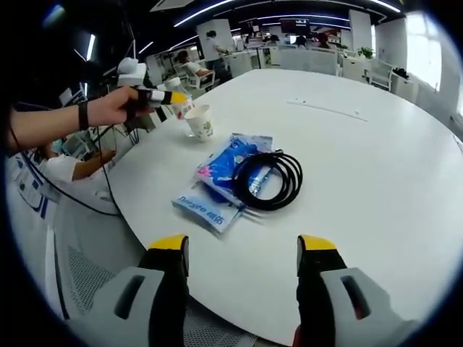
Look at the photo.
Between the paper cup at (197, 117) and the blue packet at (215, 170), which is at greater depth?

paper cup

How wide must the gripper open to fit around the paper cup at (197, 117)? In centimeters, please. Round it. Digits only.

5

